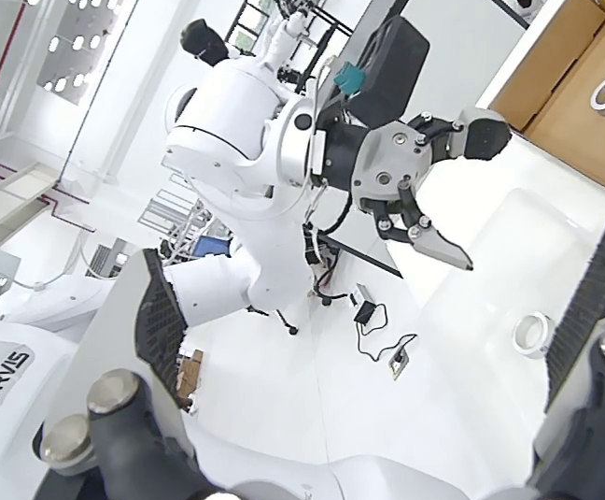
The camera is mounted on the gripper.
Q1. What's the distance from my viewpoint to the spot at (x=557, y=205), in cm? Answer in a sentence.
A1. Seen from the camera, the spot at (x=557, y=205) lies at a depth of 50.2 cm.

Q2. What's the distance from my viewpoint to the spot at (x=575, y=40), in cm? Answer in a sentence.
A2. Seen from the camera, the spot at (x=575, y=40) lies at a depth of 56.2 cm.

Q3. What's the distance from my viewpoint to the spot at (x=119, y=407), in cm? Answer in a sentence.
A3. Seen from the camera, the spot at (x=119, y=407) lies at a depth of 8.1 cm.

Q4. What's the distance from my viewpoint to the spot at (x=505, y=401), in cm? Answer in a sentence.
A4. Seen from the camera, the spot at (x=505, y=401) lies at a depth of 45.8 cm.

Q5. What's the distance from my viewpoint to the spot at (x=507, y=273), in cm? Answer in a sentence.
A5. Seen from the camera, the spot at (x=507, y=273) lies at a depth of 53.5 cm.

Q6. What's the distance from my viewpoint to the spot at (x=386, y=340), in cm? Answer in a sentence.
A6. Seen from the camera, the spot at (x=386, y=340) lies at a depth of 218.7 cm.

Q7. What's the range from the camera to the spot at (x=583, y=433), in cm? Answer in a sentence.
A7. The distance from the camera to the spot at (x=583, y=433) is 6.1 cm.

